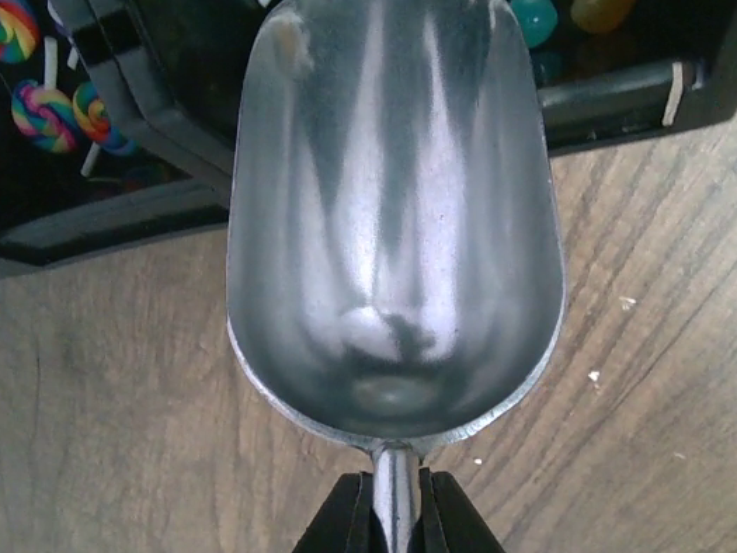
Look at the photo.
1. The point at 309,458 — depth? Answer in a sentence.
The point at 309,458 is at a depth of 271 mm.
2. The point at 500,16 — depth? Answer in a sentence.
The point at 500,16 is at a depth of 111 mm.
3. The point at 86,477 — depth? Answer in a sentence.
The point at 86,477 is at a depth of 332 mm.
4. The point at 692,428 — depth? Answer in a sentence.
The point at 692,428 is at a depth of 206 mm.
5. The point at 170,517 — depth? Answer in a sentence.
The point at 170,517 is at a depth of 329 mm.
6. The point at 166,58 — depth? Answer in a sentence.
The point at 166,58 is at a depth of 111 mm.
